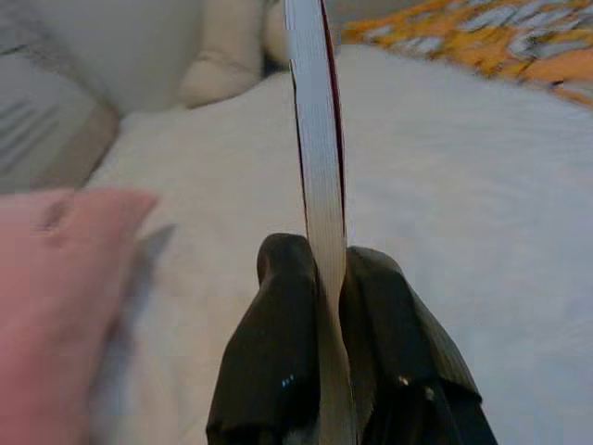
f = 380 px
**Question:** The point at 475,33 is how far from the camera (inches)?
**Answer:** 32.1 inches

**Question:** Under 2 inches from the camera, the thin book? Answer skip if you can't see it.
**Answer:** No

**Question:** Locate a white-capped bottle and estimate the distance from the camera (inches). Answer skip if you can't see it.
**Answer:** skip

